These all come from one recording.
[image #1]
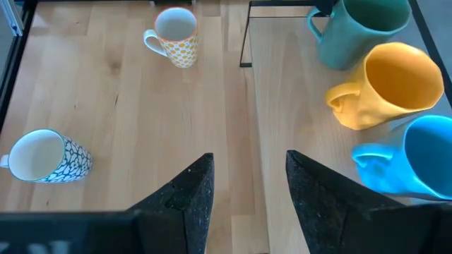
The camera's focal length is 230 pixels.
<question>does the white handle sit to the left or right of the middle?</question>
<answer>left</answer>
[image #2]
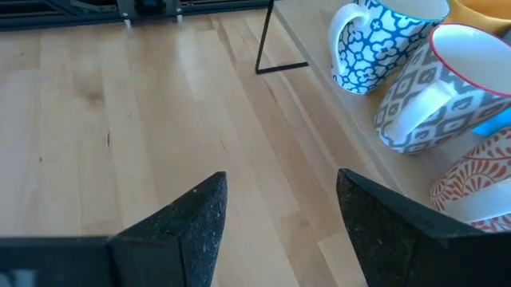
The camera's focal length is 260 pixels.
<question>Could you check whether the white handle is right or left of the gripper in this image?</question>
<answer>right</answer>
